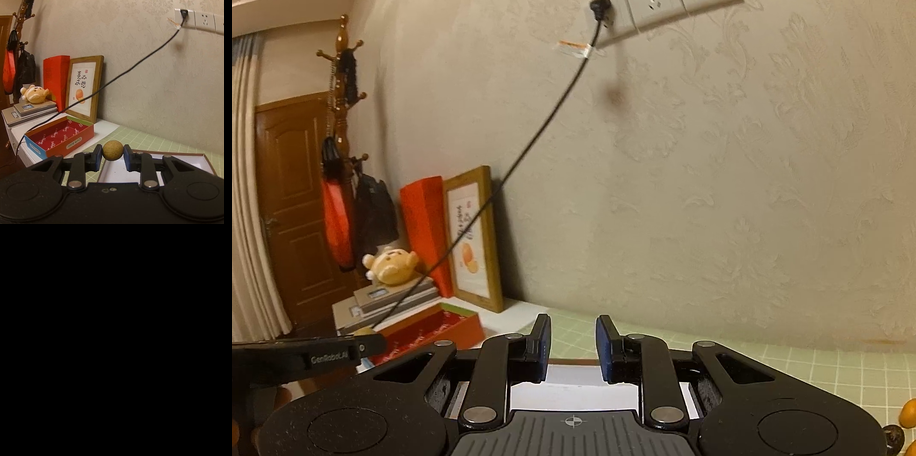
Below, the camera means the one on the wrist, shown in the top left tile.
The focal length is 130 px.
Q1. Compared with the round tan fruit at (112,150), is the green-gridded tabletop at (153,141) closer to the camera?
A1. No

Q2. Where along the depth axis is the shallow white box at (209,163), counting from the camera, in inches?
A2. Approximately 11.3 inches.

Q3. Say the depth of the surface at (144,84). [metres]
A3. I'd estimate 0.525 metres.

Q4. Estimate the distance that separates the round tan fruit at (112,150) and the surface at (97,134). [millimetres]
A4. It comes to 412 millimetres.

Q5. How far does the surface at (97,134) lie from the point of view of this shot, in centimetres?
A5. Roughly 53.4 centimetres from the viewpoint.

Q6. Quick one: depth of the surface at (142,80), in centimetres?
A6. 52.6 centimetres or so.

